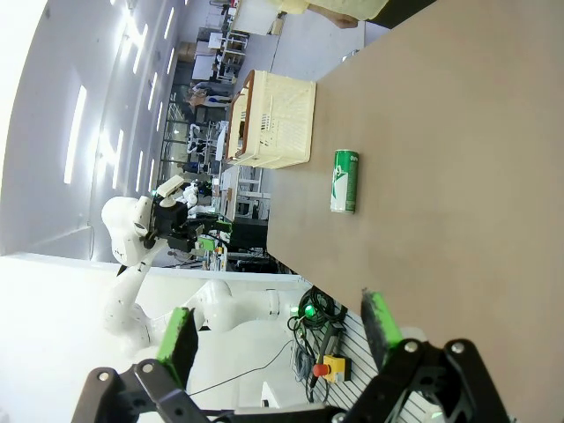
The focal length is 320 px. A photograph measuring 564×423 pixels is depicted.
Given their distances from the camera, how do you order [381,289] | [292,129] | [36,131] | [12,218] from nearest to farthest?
[381,289], [292,129], [12,218], [36,131]

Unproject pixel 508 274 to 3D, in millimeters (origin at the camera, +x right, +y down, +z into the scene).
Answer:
(275, 69, 308)

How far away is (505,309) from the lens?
0.30 meters

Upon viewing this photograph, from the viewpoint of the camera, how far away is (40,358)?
1420 millimetres

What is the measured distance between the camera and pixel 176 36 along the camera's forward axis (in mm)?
5108

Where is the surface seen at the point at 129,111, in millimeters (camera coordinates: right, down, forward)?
(-2602, -1829, 4754)

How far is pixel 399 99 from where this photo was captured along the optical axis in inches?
21.15

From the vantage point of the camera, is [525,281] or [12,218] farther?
[12,218]

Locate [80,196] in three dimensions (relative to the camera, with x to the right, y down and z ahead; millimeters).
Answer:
(-2584, -271, 3467)

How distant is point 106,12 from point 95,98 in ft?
3.69

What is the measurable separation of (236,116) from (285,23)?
3952 millimetres

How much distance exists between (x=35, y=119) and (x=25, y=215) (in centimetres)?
83.0

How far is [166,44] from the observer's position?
497.9cm

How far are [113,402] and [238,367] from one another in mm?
1630

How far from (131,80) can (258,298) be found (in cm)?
500.9

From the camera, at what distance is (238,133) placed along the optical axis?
111.1 centimetres

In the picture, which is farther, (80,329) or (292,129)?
(80,329)

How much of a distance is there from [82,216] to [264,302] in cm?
363.6

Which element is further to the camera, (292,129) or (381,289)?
(292,129)

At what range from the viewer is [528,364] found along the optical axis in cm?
25.3

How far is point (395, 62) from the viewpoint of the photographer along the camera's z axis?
54.7 centimetres

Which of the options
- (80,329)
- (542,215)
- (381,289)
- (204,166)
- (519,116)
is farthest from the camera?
(204,166)

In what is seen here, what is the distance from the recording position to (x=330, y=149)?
0.81m
